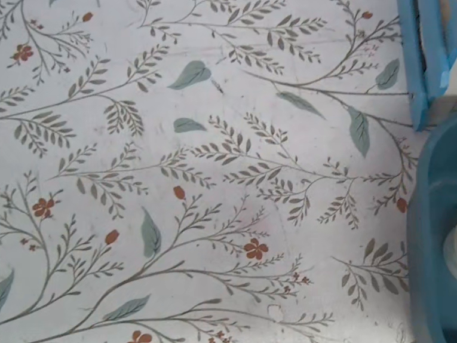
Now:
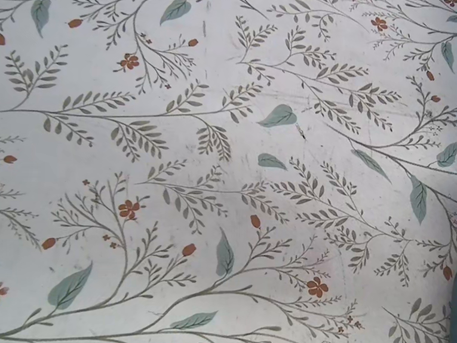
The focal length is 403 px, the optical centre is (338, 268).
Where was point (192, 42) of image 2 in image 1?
[86, 16]
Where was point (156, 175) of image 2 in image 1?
[67, 166]
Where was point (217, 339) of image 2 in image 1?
[154, 323]
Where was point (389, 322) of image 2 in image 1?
[341, 271]
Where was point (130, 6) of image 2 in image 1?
out of view
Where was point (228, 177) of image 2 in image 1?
[144, 152]
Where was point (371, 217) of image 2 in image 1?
[307, 162]
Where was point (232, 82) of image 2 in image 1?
[135, 49]
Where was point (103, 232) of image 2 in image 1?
[20, 236]
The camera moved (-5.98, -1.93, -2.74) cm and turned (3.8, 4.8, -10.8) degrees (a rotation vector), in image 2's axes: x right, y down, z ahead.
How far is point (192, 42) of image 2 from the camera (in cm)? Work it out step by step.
Match in image 1: (86, 16)
Lens distortion: small, but non-square pixels can throw off triangulation
Depth ≈ 31.5 cm
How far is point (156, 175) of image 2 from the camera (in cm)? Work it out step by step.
Match in image 1: (67, 166)
Lens distortion: small, but non-square pixels can throw off triangulation
Depth ≈ 28.1 cm
